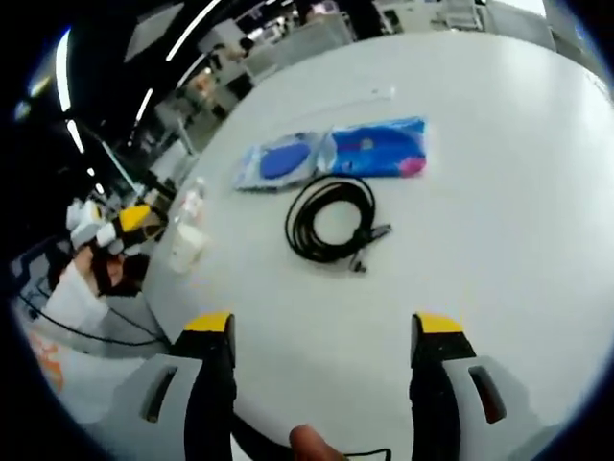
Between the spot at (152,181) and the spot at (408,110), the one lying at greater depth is the spot at (152,181).
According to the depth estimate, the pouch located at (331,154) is 27.7 cm from the camera.
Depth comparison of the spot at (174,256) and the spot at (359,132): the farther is the spot at (174,256).
